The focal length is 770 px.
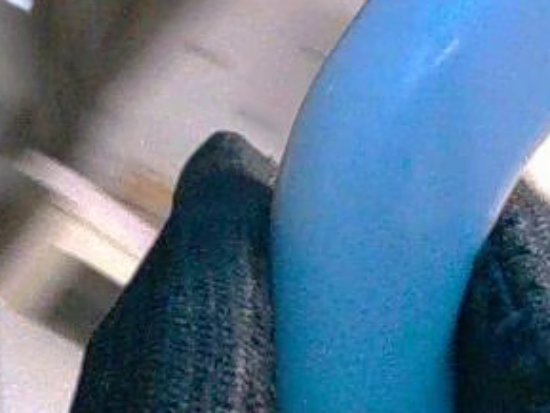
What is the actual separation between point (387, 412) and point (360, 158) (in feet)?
0.073

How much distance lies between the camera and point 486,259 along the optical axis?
0.227 ft

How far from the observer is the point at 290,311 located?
0.071 m

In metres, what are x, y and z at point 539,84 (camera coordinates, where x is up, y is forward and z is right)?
(0.011, 0.071, 0.025)

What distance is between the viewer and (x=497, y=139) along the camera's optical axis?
72 millimetres

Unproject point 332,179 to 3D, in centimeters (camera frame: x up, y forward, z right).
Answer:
(0.2, 7.1, 0.5)

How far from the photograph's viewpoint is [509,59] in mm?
69

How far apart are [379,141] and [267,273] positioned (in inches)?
0.61

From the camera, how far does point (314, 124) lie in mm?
76

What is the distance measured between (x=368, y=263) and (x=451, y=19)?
0.076 feet

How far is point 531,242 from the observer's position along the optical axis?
7.1 centimetres

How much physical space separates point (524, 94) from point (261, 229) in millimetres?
27

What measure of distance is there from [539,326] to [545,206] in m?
0.024

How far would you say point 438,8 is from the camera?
2.73 inches

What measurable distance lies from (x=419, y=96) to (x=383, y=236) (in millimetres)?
13

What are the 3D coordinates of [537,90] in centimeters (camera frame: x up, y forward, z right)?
(1.1, 7.1, 2.4)

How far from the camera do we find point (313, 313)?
70 millimetres

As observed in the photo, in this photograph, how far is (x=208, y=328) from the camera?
0.196 ft
